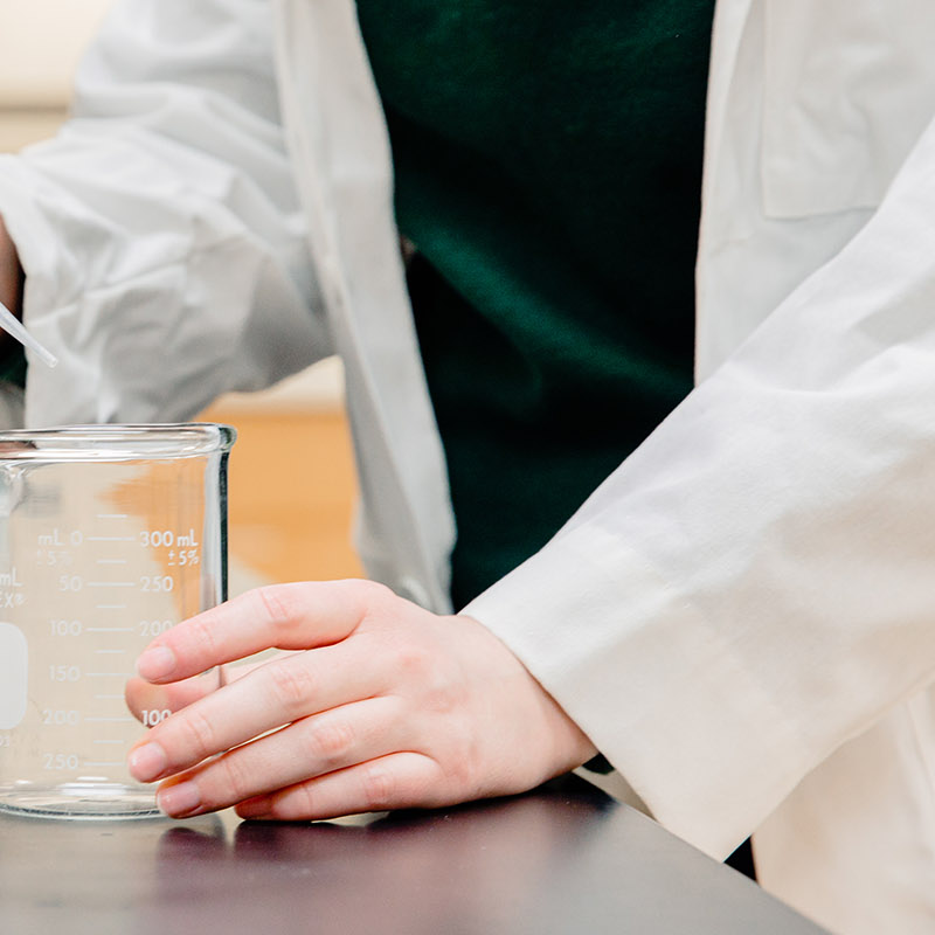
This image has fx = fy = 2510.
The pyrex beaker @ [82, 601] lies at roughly 70.9 centimeters from the camera.
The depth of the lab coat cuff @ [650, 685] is 75.7 centimeters.
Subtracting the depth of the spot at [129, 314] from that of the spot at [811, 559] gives -27.7 centimeters.
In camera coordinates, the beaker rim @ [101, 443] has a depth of 70.4 centimeters.
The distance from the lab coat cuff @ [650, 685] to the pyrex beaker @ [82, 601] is 18.0 centimeters.
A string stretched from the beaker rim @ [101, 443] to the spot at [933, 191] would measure 29.1 centimeters.
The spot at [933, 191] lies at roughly 79.6 centimeters from the camera.
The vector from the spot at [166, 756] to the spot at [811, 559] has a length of 21.5 centimeters.
